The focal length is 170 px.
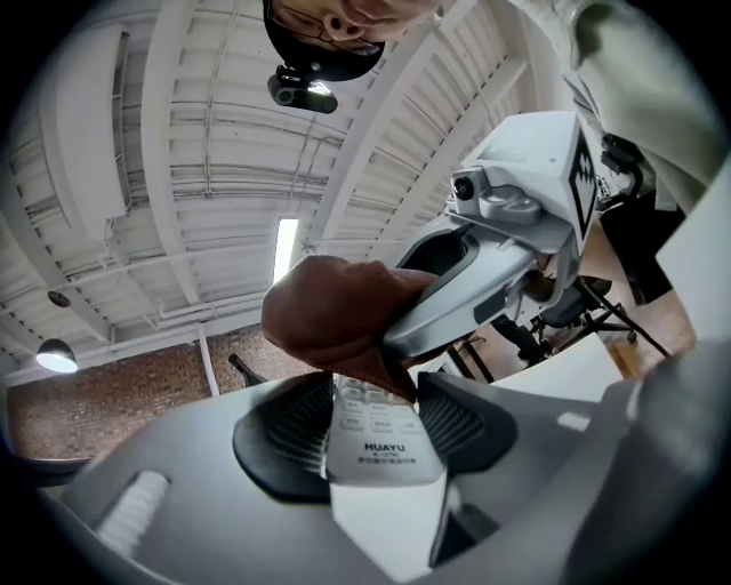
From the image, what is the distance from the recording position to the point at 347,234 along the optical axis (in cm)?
310.2

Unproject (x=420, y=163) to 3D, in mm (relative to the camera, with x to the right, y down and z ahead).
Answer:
(844, -2077, 2456)

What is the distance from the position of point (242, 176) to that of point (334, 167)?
3.434 feet

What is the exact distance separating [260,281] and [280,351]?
126.6 cm

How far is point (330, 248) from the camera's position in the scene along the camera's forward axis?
124.93 inches

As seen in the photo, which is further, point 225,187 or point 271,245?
point 271,245

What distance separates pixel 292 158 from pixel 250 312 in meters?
2.519

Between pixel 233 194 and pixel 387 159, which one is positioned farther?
pixel 387 159

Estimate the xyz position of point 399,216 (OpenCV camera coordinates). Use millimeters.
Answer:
(583, -1449, 3295)

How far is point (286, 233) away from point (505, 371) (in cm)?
306.9

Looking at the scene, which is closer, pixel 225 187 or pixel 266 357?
pixel 225 187

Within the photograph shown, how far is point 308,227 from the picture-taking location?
2479 mm

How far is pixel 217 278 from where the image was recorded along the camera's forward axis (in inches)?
84.53

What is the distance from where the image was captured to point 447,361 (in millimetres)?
1014

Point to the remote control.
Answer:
(383, 454)

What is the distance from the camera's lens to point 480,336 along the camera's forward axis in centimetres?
326.6

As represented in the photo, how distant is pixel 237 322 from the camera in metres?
2.470

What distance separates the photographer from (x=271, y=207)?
6.082 feet
